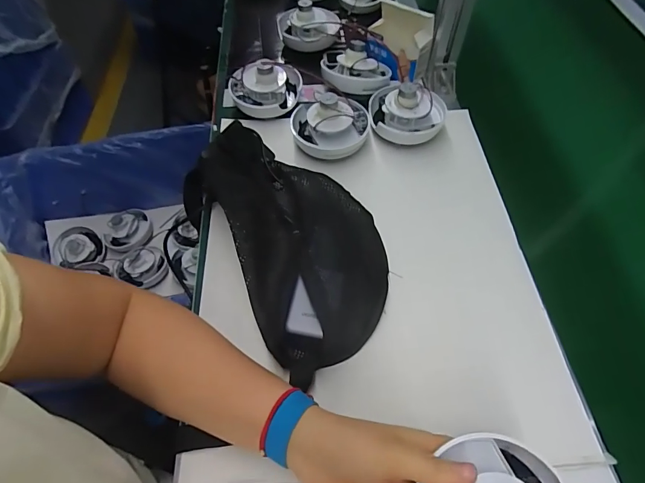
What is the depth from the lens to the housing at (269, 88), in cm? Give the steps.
Edge pixels: (227, 87), (302, 87)
Real size parallel to the image plane ≈ 11.1 cm
Size in the image = 302 - 227 = 75 px
Focal length ≈ 400 px
Depth = focal length · real size / size in the image = 400 · 11.1 / 75 = 59.2 cm
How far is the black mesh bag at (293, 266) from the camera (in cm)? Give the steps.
Edge pixels: (226, 127), (362, 348)
Real size parallel to the image plane ≈ 29.6 cm
Size in the image = √((362 - 226)² + (348 - 127)²) = 259 px
Depth = focal length · real size / size in the image = 400 · 29.6 / 259 = 45.7 cm
